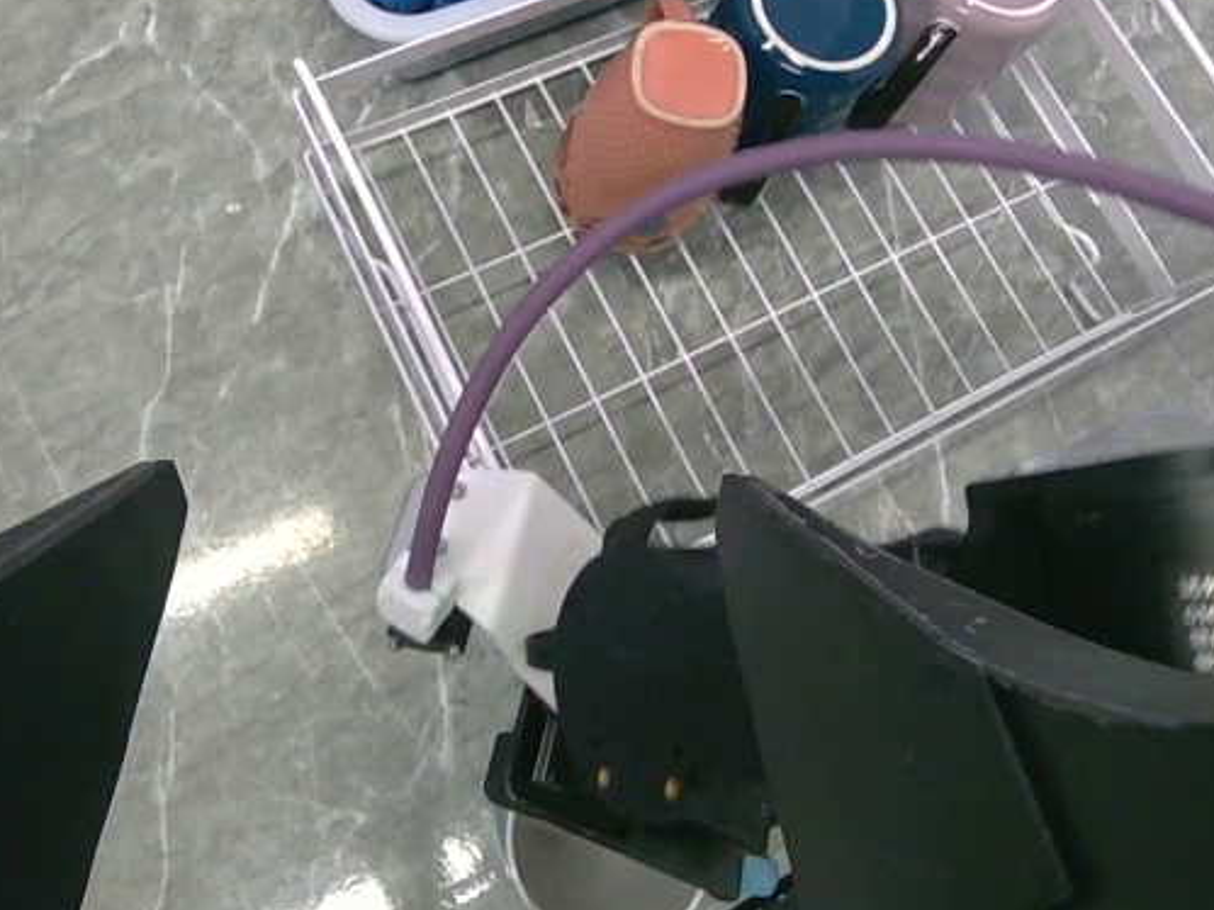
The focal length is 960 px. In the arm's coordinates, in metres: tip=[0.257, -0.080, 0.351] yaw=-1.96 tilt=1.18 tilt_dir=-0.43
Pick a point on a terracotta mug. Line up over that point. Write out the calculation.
Terracotta mug: pixel (660, 115)
Where the gripper would land: (416, 573)
Offset right in the picture ~ 0.096 m
Offset up in the picture ~ 0.195 m
Picture right, in the arm's axes = (cos(yaw), sin(yaw)) = (cos(-1.96), sin(-1.96)) = (-0.379, -0.925)
Picture up, in the arm's axes = (-sin(yaw), cos(yaw)) = (0.925, -0.379)
Move = offset right * picture right + offset up * picture up = 0.096 * (-0.379, -0.925) + 0.195 * (0.925, -0.379) = (0.144, -0.163) m
Target = tip + move = (0.257, -0.080) + (0.144, -0.163) = (0.401, -0.243) m
Distance to move = sqrt(0.144**2 + (-0.163)**2) = 0.217 m
Already lined up (within 0.02 m)? 0.217 >= 0.02, so no
